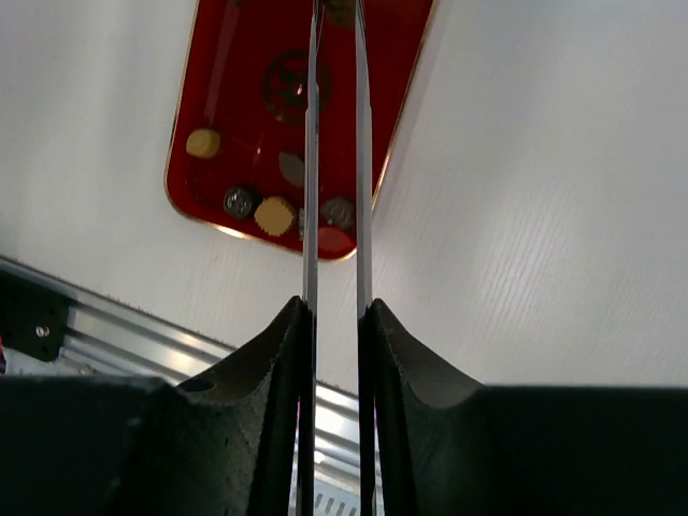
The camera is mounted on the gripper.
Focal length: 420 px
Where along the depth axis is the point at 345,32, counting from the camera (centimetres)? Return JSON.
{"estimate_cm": 30.6}
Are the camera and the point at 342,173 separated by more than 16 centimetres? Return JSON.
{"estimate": true}
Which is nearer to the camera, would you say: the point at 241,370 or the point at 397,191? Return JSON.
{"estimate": "point at 241,370"}
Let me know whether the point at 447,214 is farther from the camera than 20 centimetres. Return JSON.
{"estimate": true}
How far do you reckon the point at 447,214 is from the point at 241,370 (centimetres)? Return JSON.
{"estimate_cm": 26.2}
